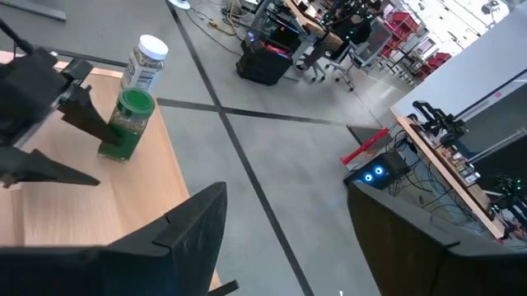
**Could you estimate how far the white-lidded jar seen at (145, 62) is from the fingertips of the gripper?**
0.408 metres

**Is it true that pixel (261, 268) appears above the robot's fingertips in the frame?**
no

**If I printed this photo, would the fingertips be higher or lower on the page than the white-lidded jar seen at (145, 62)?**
lower

